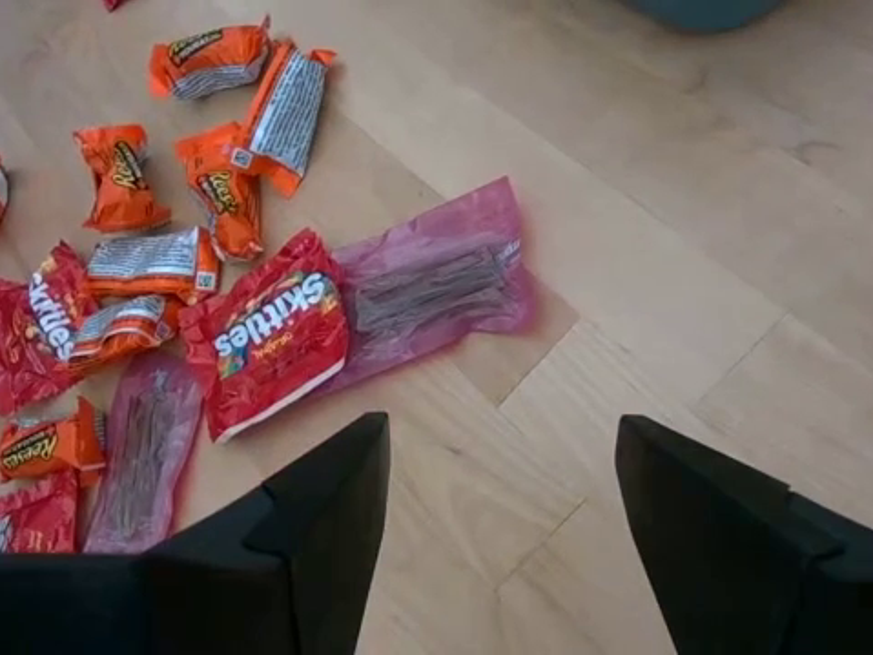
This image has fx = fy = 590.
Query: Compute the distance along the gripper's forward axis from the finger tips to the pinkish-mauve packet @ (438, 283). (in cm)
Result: 13.7 cm
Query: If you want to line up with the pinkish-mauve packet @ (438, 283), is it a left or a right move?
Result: Left
